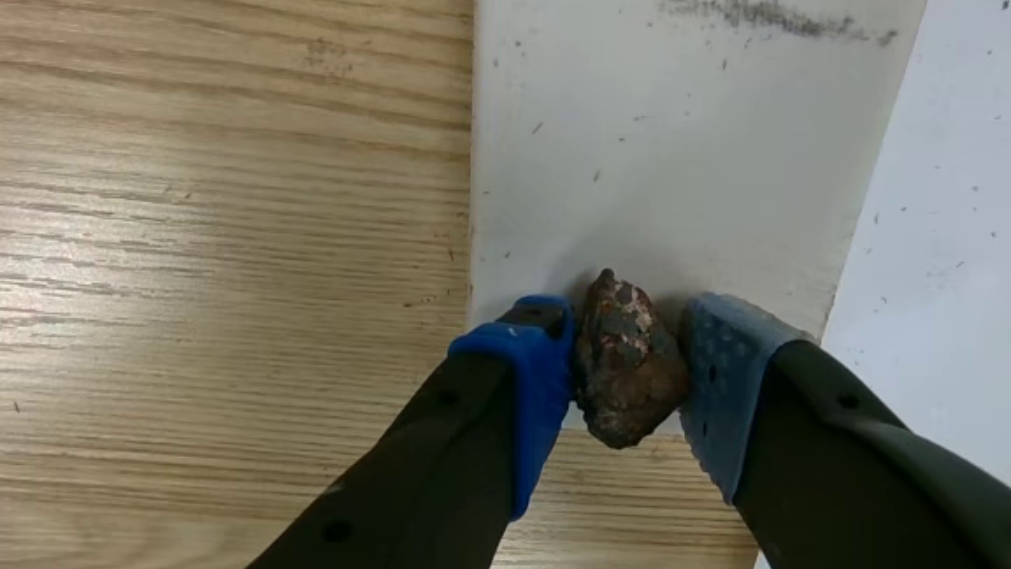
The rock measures 2.1 centimetres across.
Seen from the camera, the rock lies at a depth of 12.4 centimetres.
